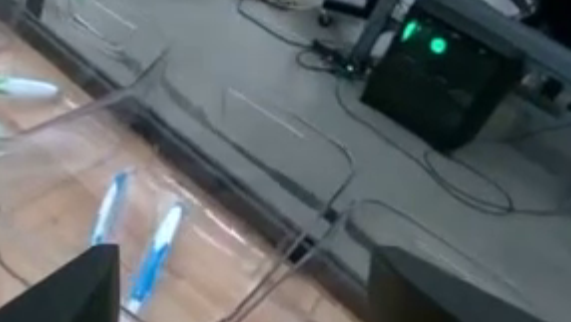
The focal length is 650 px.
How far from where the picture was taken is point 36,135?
1.691 feet

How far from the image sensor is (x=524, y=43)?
2961mm

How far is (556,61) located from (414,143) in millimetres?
672

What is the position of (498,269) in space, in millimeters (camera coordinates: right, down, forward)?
(736, 381, 2439)

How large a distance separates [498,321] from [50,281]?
0.188 feet

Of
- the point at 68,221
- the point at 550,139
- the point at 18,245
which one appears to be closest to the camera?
the point at 18,245

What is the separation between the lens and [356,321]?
1.670 feet

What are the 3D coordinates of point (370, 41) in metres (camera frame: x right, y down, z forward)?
(0.398, -0.585, 3.271)

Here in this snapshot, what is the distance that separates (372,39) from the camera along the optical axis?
3270mm

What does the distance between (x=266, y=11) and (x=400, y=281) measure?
3563mm

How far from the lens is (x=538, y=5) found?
138.72 inches

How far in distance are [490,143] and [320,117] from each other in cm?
98.8

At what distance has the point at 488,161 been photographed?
315.9 centimetres

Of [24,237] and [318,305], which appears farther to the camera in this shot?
[318,305]

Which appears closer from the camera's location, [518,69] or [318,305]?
[318,305]

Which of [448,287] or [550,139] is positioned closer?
[448,287]

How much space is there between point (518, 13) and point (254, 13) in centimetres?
131.6

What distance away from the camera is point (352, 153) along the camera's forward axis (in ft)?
8.84

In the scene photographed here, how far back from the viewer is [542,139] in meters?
3.64

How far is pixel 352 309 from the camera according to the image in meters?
0.52

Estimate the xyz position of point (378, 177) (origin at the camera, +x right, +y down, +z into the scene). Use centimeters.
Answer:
(34.7, 6.2, 261.5)

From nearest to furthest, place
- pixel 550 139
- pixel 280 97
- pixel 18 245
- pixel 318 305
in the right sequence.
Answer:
pixel 18 245 < pixel 318 305 < pixel 280 97 < pixel 550 139

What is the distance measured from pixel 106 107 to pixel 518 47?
8.654ft
